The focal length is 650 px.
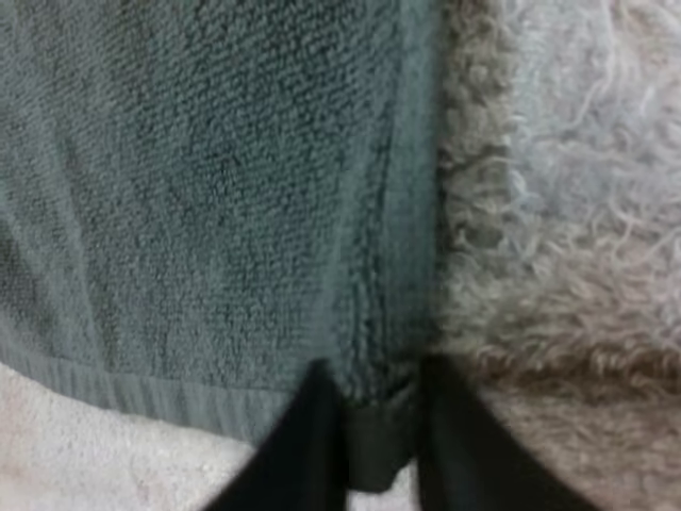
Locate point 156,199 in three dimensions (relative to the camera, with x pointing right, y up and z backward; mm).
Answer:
(-45, 15, -152)

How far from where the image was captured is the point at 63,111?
16.4 cm

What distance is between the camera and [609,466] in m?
0.110

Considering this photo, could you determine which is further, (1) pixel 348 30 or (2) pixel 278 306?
(2) pixel 278 306

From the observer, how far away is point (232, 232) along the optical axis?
138 millimetres

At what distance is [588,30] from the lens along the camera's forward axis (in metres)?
0.095

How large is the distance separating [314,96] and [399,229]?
0.095 feet

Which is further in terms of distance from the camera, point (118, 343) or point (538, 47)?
point (118, 343)

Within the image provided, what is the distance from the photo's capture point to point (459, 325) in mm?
122

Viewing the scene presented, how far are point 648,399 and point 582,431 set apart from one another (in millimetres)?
13

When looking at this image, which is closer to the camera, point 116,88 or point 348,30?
point 348,30

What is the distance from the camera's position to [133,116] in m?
0.147

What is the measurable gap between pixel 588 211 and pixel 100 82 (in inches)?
4.39

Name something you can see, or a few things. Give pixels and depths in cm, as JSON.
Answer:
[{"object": "white mat", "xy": [575, 213], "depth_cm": 10.3}, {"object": "flat towel", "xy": [214, 192], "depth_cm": 13.8}]

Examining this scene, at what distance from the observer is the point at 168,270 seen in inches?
6.23

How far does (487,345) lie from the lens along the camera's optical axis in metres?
0.120

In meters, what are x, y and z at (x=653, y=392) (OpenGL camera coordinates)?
(0.048, -0.020, -0.102)

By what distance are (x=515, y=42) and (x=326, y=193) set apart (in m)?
0.040
